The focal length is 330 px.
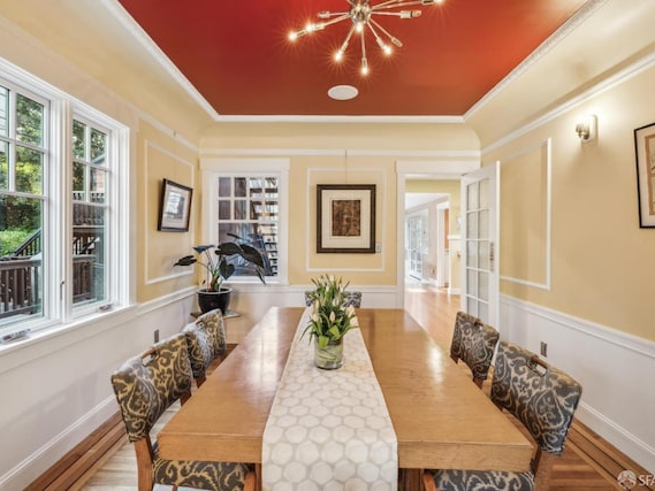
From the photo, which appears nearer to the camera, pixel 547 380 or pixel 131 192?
pixel 547 380

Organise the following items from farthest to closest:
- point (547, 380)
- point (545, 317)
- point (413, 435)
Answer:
point (545, 317) > point (547, 380) > point (413, 435)

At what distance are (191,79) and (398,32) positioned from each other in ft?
5.64

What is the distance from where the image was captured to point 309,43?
2166mm

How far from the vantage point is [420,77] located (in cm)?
263

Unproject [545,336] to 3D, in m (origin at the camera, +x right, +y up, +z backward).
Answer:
(1.78, -0.74, -2.69)

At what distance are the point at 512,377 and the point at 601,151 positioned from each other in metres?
1.75

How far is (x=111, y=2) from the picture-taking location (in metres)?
1.78

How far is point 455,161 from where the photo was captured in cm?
385

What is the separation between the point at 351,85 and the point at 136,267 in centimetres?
231

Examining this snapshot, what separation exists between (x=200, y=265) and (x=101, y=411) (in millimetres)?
1869

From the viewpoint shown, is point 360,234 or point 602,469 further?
point 360,234

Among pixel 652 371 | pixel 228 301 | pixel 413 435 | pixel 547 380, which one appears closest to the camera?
pixel 413 435

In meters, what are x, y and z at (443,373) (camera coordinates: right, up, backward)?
(0.50, -0.55, -1.41)

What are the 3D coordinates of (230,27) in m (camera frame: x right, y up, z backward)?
(-0.59, 1.33, -2.00)

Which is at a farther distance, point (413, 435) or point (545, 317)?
point (545, 317)

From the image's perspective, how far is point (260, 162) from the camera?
152 inches

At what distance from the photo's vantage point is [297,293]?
3.89 m

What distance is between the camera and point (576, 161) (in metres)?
2.38

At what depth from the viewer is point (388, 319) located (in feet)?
7.49

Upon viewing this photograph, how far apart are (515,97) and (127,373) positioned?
3.33 m

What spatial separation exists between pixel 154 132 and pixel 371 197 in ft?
7.52

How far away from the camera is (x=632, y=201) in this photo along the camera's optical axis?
196 centimetres
